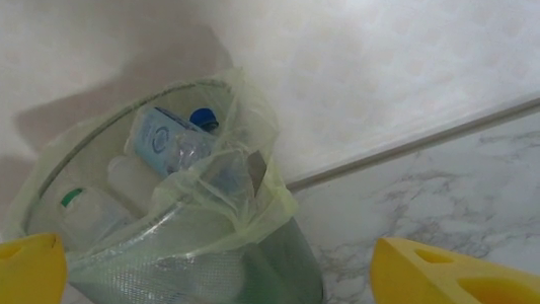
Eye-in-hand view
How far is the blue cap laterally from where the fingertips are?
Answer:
The off-center distance of the blue cap from the gripper centerline is 0.8 inches left.
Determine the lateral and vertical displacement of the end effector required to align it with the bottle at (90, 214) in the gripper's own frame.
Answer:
In the end effector's frame, pointing the fingers straight at the bottle at (90, 214) calls for a shift of 4.9 inches left and 7.3 inches down.
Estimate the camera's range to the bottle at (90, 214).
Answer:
In camera coordinates, the bottle at (90, 214) has a depth of 15.1 inches.
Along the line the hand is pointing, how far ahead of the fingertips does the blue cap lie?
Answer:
Along the gripper's pointing direction, the blue cap lies ahead of the fingertips by 13.9 inches.
